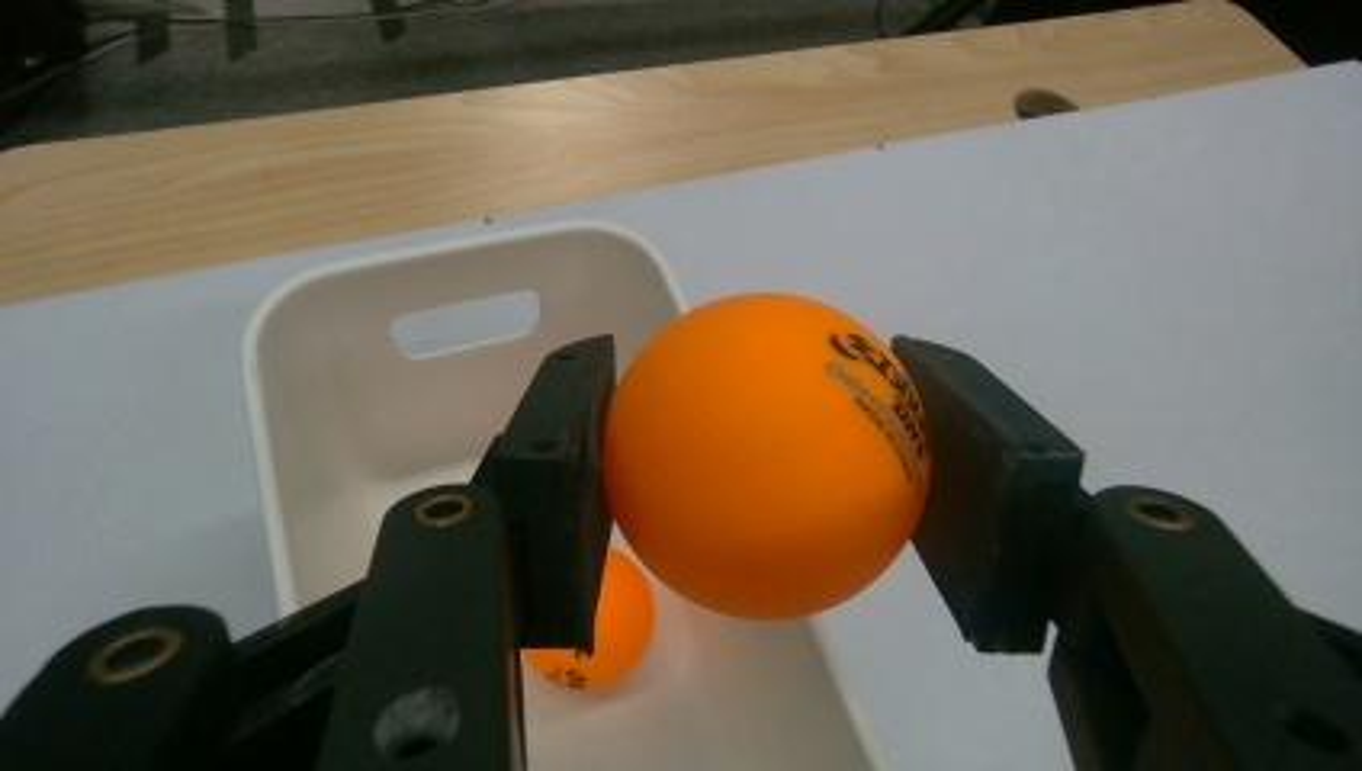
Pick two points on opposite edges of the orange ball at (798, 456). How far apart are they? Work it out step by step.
Real span ~ 4.1 cm
Edges: (605, 456), (929, 456)
Span in pixels = 929 - 605 = 324 px
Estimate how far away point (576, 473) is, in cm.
7.7
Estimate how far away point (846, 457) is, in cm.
8.0
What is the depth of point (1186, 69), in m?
0.48
